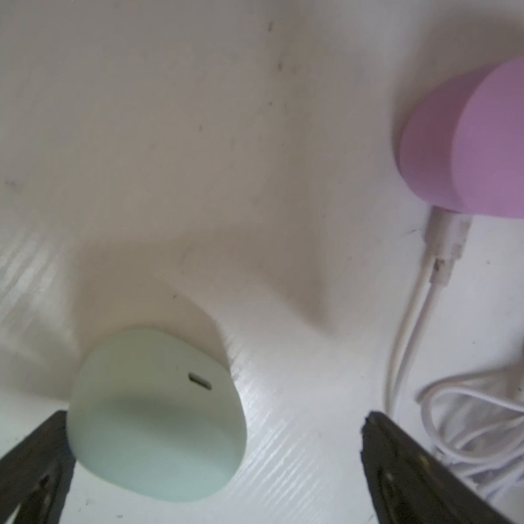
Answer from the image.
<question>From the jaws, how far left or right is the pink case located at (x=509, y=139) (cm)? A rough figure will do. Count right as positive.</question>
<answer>8</answer>
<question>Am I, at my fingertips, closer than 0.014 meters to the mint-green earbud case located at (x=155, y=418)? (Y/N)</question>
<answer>N</answer>
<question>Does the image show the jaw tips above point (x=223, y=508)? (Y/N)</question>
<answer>Y</answer>
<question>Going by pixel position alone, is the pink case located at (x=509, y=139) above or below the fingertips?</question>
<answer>above</answer>
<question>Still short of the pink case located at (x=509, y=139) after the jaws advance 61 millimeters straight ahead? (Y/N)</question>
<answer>N</answer>
